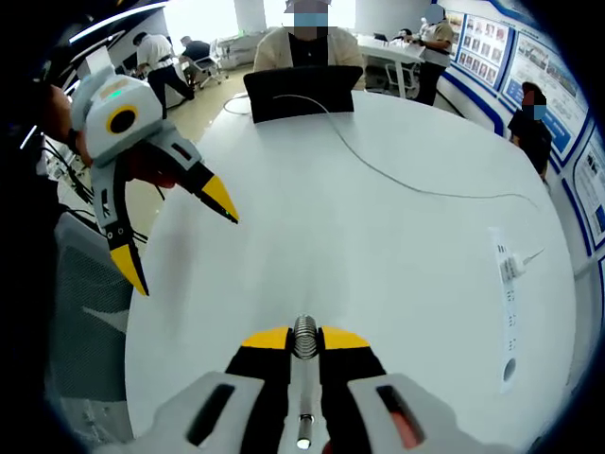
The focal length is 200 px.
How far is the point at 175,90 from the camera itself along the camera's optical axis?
190.3cm

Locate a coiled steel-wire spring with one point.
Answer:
[302,335]

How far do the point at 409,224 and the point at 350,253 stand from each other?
96 millimetres

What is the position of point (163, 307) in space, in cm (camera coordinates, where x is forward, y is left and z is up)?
(19.9, 18.8, -9.6)

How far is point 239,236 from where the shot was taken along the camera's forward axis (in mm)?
244

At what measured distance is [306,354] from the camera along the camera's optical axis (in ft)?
0.313

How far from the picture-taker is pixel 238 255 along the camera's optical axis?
0.760 ft

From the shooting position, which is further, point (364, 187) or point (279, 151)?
point (279, 151)

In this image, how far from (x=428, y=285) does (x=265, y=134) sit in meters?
0.371

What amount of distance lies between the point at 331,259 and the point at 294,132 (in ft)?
0.844

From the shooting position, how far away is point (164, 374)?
0.513 feet

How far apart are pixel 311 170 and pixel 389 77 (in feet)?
6.460

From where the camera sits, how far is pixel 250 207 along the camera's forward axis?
0.867 feet

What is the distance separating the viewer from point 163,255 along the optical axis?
9.17 inches

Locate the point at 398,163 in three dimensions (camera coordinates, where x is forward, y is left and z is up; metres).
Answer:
(0.299, -0.158, 0.122)

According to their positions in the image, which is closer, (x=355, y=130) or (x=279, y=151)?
(x=279, y=151)

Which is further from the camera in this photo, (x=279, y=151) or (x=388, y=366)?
(x=279, y=151)

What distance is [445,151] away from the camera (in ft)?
1.057
